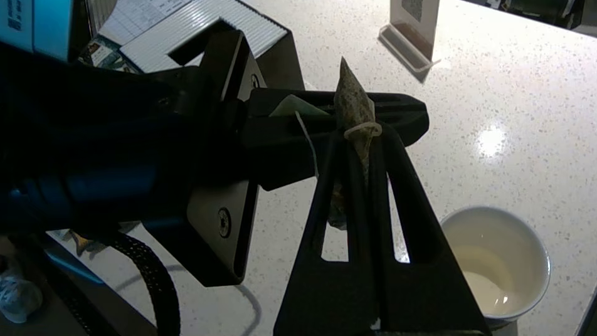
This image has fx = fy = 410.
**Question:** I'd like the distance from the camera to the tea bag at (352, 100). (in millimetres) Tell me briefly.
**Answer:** The depth of the tea bag at (352, 100) is 137 millimetres.

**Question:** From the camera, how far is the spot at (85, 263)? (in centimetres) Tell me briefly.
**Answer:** The camera sees the spot at (85, 263) at a depth of 48.3 centimetres.

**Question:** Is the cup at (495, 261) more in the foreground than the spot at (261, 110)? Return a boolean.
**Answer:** False

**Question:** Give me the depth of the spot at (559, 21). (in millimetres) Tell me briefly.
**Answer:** The spot at (559, 21) is at a depth of 1180 millimetres.

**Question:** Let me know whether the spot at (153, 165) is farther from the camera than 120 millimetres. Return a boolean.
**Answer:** True

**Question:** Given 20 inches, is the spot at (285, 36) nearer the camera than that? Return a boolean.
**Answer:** True

